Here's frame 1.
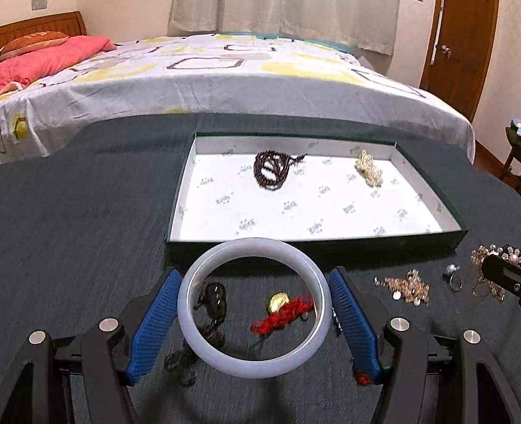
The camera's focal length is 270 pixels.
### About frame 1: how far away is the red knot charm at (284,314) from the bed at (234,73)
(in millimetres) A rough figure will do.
about 536 mm

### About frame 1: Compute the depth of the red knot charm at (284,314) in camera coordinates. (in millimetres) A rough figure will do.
about 193 mm

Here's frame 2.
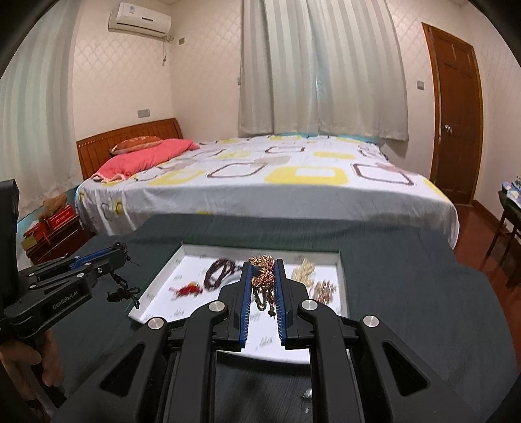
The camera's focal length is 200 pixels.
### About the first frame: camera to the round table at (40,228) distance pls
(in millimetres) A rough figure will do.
about 241 mm

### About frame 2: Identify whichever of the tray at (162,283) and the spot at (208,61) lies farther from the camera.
the spot at (208,61)

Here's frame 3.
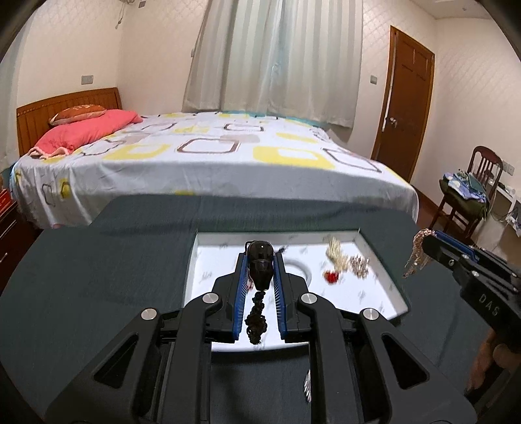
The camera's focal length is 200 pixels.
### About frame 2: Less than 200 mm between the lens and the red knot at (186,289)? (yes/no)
no

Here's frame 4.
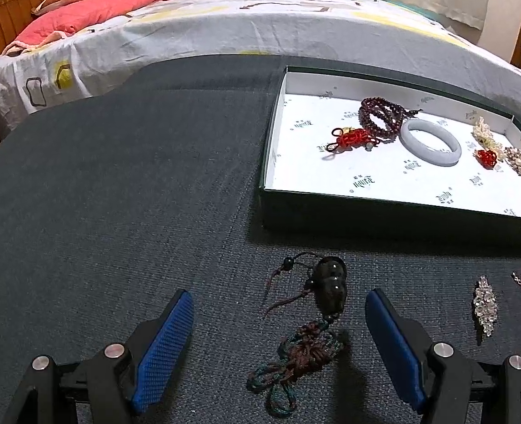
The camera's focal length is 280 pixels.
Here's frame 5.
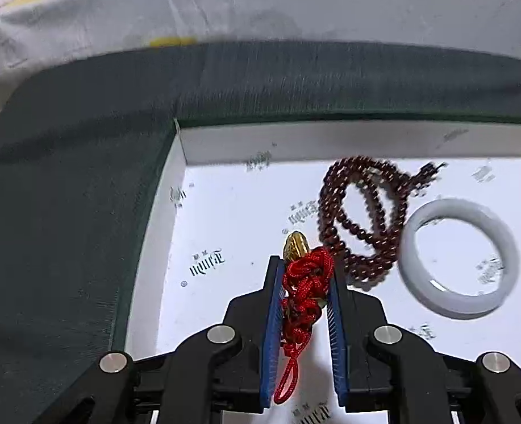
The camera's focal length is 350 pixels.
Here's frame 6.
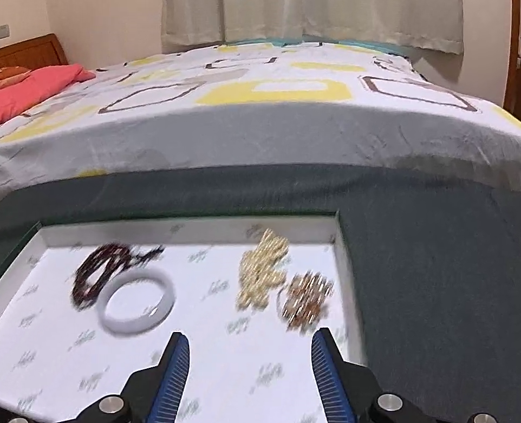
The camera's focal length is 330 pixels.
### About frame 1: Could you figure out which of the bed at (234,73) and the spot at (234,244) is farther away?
the bed at (234,73)

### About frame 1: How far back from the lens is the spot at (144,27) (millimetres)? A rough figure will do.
about 1535 mm

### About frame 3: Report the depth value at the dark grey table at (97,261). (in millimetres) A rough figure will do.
about 272 mm

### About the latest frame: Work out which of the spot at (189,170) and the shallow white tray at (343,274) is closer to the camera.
the shallow white tray at (343,274)

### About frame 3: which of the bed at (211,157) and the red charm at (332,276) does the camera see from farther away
the bed

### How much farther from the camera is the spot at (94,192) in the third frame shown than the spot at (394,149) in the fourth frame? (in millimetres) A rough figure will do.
288 mm

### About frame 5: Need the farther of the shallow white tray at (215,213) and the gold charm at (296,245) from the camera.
the shallow white tray

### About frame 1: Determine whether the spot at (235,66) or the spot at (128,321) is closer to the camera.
the spot at (128,321)

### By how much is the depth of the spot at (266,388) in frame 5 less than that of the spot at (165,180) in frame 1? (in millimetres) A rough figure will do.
263 mm

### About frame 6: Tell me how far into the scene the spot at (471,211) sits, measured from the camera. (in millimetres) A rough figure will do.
about 363 mm

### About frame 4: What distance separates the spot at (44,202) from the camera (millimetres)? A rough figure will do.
about 202 mm

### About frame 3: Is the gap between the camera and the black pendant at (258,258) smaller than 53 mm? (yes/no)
no

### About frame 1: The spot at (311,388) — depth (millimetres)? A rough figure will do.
about 157 mm

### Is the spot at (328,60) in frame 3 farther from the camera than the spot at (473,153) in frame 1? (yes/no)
yes

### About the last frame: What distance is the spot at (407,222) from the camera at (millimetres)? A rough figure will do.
about 344 mm

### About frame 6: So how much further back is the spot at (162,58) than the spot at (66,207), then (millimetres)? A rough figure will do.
about 1169 mm

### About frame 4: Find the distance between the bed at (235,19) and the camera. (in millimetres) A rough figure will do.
about 470 mm

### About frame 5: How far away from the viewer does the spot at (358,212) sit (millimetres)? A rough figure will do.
about 188 mm

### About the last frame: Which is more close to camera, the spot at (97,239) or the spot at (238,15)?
the spot at (97,239)

